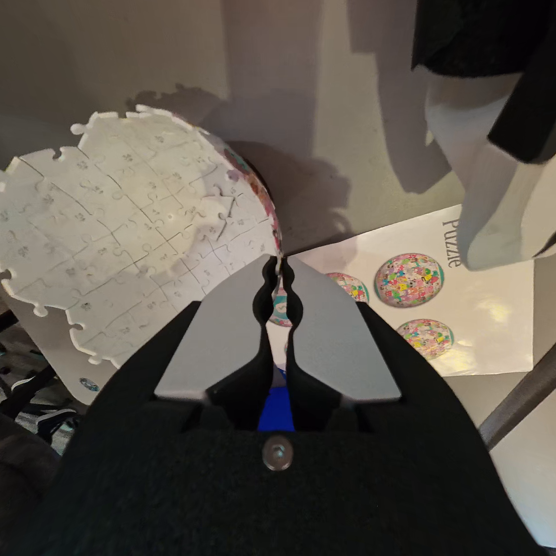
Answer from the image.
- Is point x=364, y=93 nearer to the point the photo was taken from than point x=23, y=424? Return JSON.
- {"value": true}
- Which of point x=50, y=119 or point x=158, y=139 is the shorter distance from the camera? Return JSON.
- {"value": "point x=158, y=139"}
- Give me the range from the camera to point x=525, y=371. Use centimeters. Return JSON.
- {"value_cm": 19.2}
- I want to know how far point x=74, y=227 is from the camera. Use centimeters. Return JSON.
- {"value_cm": 14.8}
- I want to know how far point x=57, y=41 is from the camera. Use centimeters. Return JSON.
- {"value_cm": 15.6}
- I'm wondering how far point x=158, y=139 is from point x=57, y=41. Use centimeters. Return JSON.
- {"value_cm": 10.2}
